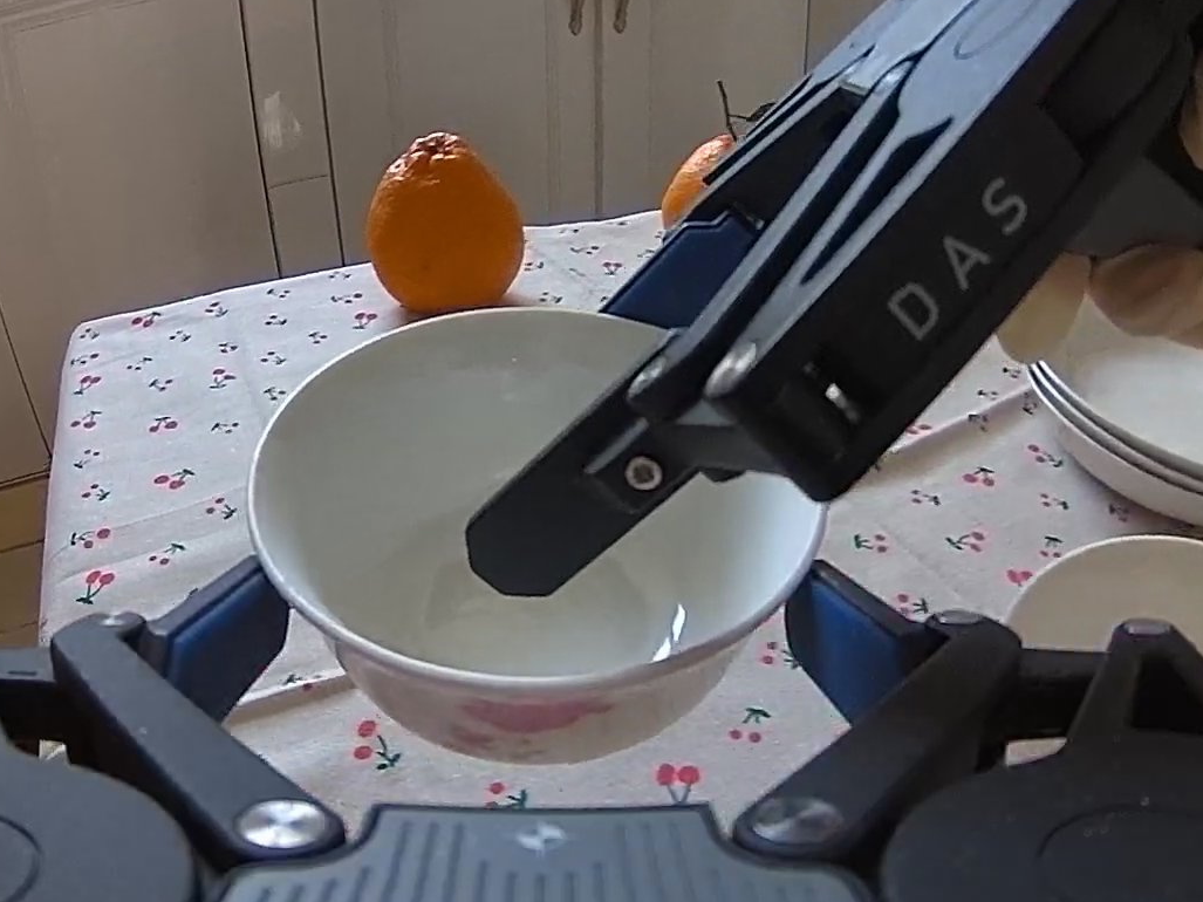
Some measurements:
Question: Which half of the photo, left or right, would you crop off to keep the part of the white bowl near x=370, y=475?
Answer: Right.

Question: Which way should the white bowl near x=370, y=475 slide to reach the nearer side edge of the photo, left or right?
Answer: Left.

